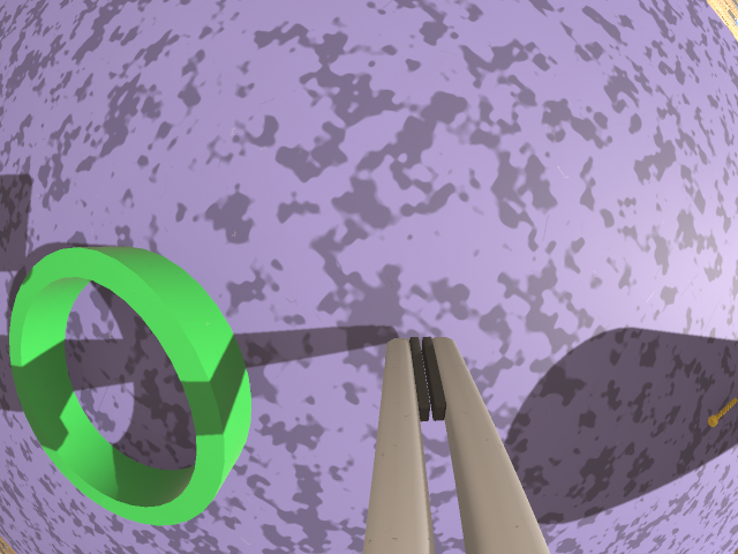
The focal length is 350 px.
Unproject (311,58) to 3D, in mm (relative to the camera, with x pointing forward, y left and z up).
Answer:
(93, 18, 67)

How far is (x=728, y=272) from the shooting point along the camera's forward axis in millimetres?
99

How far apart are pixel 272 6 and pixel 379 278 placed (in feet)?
0.32

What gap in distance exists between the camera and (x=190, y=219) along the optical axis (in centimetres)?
9.7

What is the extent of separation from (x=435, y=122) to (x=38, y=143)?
0.518 ft

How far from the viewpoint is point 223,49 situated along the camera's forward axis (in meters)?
0.09

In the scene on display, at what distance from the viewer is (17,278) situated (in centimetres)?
9.8

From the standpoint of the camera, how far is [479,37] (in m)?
0.09

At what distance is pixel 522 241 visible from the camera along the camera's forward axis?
0.321 ft

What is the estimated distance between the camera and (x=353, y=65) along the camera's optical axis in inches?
3.67

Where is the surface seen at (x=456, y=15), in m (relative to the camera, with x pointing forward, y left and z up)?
(0.092, -0.029, 0.086)

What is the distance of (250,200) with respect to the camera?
0.317 feet

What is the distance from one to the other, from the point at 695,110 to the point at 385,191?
0.474 feet

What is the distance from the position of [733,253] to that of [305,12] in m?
0.20
